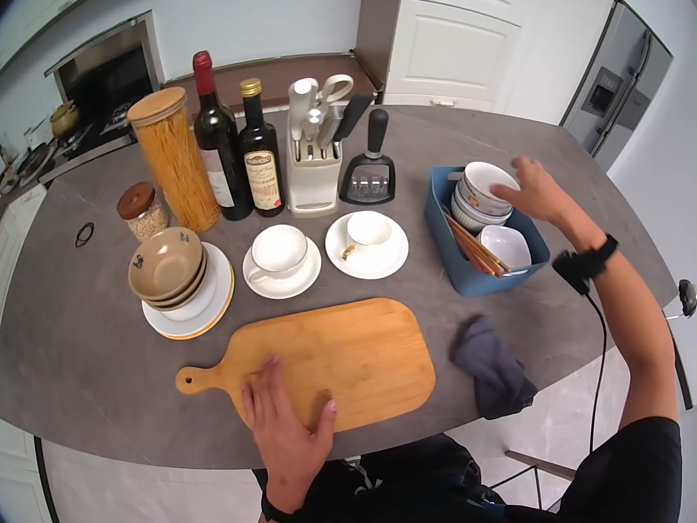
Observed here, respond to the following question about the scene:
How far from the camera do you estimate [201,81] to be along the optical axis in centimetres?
32.6

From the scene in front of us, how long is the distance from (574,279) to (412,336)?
0.856 feet

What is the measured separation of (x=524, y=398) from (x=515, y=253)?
25.2cm

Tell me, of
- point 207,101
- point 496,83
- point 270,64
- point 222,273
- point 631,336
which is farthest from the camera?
point 270,64

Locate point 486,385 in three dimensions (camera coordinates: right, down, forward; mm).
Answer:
(205, 188, 381)

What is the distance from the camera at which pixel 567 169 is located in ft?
2.490

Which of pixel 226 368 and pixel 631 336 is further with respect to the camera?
pixel 226 368

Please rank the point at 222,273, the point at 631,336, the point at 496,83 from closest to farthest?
the point at 631,336 → the point at 222,273 → the point at 496,83

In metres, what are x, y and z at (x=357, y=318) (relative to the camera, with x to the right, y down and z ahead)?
(0.013, 0.085, 0.436)

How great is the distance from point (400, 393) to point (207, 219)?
0.470m

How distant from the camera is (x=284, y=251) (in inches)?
17.75

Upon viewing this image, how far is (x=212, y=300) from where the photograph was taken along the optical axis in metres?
0.436

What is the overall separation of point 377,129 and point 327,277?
0.262 metres

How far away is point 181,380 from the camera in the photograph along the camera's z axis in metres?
0.366

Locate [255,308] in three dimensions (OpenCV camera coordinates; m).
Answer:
(-0.151, 0.076, 0.457)

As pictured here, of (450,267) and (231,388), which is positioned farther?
(450,267)

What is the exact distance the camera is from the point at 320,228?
54.3 cm

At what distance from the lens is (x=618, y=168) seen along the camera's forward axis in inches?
61.62

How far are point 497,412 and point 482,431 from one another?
3.770ft

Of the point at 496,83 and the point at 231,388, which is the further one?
the point at 496,83

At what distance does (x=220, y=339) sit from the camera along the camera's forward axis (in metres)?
0.418

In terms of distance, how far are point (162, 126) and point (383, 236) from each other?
400 millimetres

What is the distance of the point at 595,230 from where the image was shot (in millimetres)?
271
